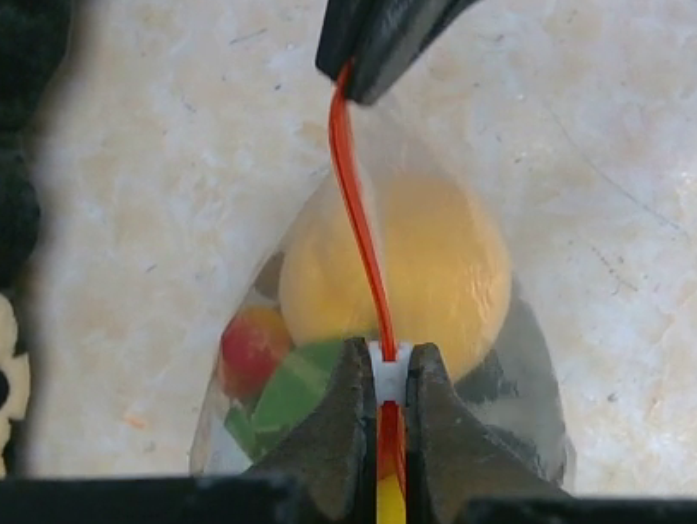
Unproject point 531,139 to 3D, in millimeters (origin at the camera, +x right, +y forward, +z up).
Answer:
(103, 370, 69)

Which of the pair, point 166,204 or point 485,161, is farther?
point 166,204

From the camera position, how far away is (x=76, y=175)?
0.43 metres

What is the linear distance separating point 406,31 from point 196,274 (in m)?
0.31

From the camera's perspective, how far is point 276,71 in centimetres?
40.9

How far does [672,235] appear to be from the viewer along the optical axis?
0.35 meters

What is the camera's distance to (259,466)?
84 millimetres

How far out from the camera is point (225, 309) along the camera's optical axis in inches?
15.67

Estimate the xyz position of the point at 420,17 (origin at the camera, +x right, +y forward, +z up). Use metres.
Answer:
(0.013, 0.118, 0.043)

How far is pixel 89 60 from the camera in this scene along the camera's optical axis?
43.8 cm

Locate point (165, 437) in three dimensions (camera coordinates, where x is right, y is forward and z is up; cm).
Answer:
(-10.7, 39.6, -10.3)

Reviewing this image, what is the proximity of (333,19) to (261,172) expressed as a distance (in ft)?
0.93

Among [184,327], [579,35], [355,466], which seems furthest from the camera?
[184,327]

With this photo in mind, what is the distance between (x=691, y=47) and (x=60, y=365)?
0.41 metres

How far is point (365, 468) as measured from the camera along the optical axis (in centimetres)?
8.3

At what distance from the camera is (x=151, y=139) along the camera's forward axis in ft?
1.38

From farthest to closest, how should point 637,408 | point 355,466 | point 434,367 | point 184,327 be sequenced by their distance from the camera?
point 184,327 > point 637,408 > point 434,367 > point 355,466

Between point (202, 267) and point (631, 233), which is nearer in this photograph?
point (631, 233)

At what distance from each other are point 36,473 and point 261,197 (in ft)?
0.70

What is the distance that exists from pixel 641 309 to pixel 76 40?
0.38 m

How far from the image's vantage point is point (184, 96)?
420 millimetres

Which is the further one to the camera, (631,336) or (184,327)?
(184,327)

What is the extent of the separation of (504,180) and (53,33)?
264 millimetres
